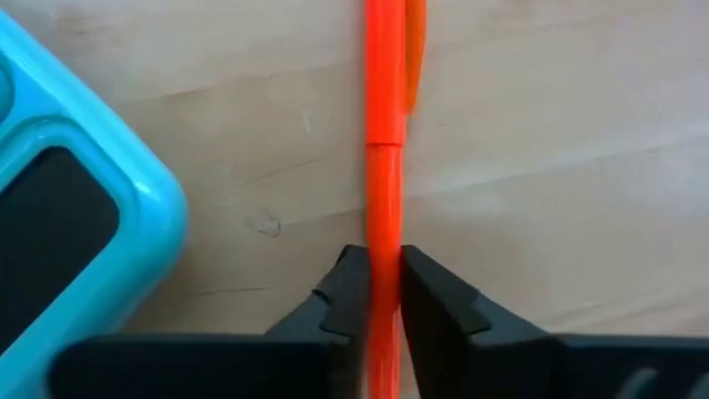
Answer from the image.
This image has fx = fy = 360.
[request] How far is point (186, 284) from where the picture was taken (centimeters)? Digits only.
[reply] 9.7
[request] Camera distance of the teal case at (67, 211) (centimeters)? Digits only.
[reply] 7.3
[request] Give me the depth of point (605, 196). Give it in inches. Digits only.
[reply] 4.0
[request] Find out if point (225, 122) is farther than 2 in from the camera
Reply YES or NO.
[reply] YES
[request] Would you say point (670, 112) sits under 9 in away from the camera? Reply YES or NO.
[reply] YES
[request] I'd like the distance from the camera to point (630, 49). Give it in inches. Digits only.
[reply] 3.9
